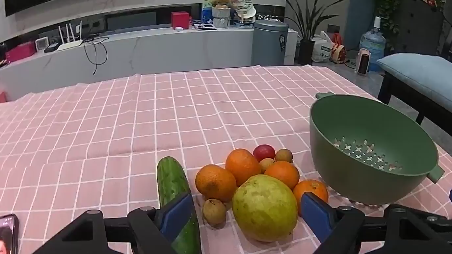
For this image, determine the depth of the small brown fruit at (214, 210). Report lengths in inches. Roughly is fine. Number only.
10
Could you tell me whether the yellow-green fruit at (263, 204) would fit into a gap 3.9 inches wide?
yes
Depth estimate for the red tomato at (263, 151), please. Report lengths in inches. Roughly is fine. Number only.
13
Guess how far the pink checked cloth is from the lens. Report lengths in inches. Roughly is fine. Number only.
13
Please determine how far apart the cucumber at (172, 182) and the red tomato at (263, 151) are. Report lengths in inches. Roughly is fine. Number only.
5
